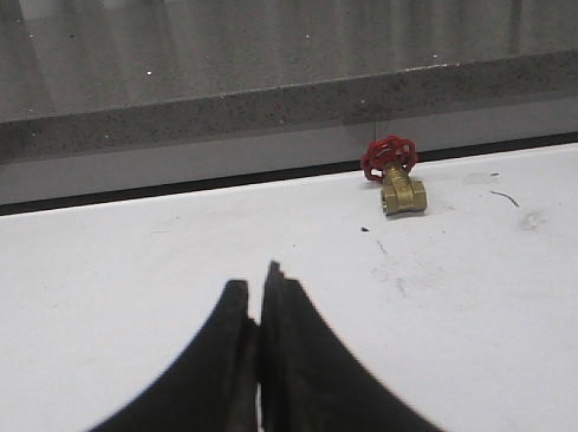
Query: From the camera, how far is point 72,171 (centimetres)? Format: JSON
Result: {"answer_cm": 56.7}
Query: From the camera, how far is point 5,204 (centimetres)? Format: JSON
Result: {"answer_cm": 58.0}
Query: From the camera, how far is point 530,53 (centimetres)? Format: JSON
Result: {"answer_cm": 53.6}
Query: From the camera, how far is point 154,273 (centimetres)? Format: JSON
Result: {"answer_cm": 45.6}
Query: From the camera, how far is point 532,328 (centimetres)? Format: JSON
Result: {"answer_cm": 36.3}
Query: From the camera, how far is point 429,321 (centimetres)? Format: JSON
Result: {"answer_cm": 37.8}
